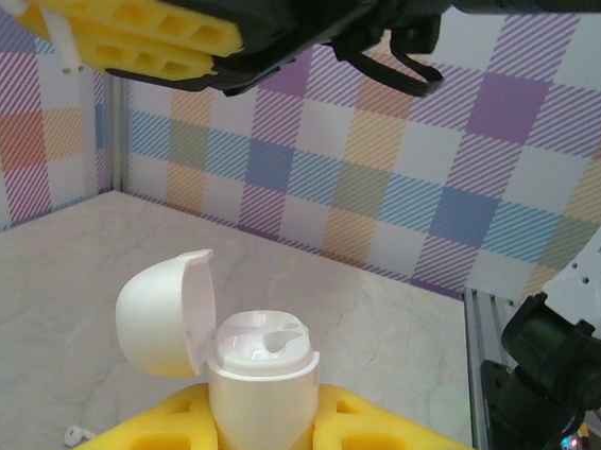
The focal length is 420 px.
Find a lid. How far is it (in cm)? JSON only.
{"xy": [166, 315], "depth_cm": 6.8}
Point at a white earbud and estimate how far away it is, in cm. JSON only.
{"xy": [75, 434], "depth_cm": 35.9}
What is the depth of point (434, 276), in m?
0.74
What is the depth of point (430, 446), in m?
0.06
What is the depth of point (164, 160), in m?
0.87
